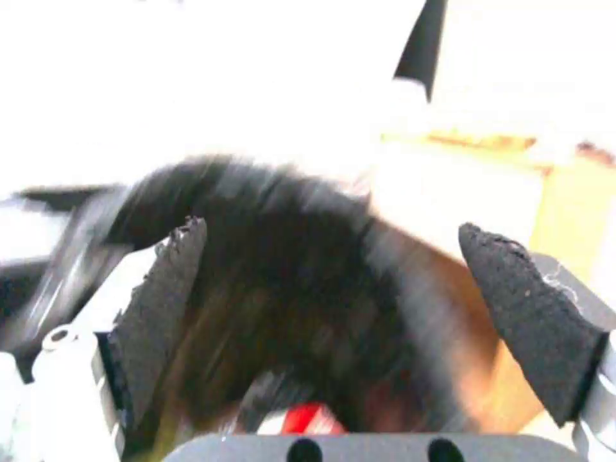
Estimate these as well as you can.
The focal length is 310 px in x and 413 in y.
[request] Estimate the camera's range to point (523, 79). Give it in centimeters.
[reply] 81.6
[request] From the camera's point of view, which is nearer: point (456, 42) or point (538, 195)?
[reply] point (538, 195)
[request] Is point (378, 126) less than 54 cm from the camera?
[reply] no
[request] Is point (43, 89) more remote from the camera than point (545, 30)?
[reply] no
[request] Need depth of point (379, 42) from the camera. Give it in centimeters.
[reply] 87.8
